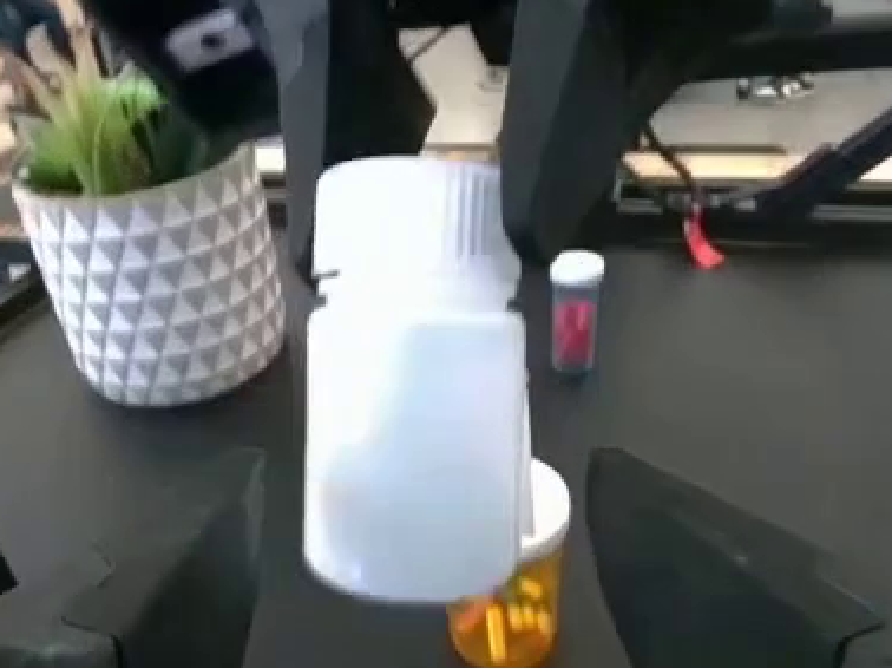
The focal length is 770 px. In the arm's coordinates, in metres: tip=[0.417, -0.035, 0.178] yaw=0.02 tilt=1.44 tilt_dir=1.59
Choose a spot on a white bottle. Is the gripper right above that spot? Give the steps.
White bottle: pixel (416, 449)
Spot straight below the gripper: (429, 480)
Error right in the picture ≈ -0.002 m
Error up in the picture ≈ 0.000 m
Picture right, in the arm's axes = (cos(yaw), sin(yaw)) = (cos(0.02), sin(0.02)) = (1.000, 0.020)
Picture up, in the arm's axes = (-sin(yaw), cos(yaw)) = (-0.020, 1.000)
Move = error right · picture right + error up · picture up = -0.002 · (1.000, 0.020) + 0.000 · (-0.020, 1.000) = (-0.002, 0.000) m
Goal = tip + move = (0.417, -0.035) + (-0.002, 0.000) = (0.415, -0.035) m
Length of the move = √((-0.002)² + 0.000²) = 0.002 m
Lined up (within 0.02 m)? 0.002 < 0.02, so yes
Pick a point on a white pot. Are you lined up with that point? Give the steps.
White pot: pixel (154, 256)
Spot straight below the gripper: (429, 480)
Error right in the picture ≈ -0.116 m
Error up in the picture ≈ 0.271 m
Picture right, in the arm's axes = (cos(yaw), sin(yaw)) = (cos(0.02), sin(0.02)) = (1.000, 0.020)
Picture up, in the arm's axes = (-sin(yaw), cos(yaw)) = (-0.020, 1.000)
Move = error right · picture right + error up · picture up = -0.116 · (1.000, 0.020) + 0.271 · (-0.020, 1.000) = (-0.121, 0.269) m
Goal = tip + move = (0.417, -0.035) + (-0.121, 0.269) = (0.296, 0.234) m
Length of the move = √((-0.121)² + 0.269²) = 0.295 m
Lined up (within 0.02 m)? 0.295 ≥ 0.02, so no
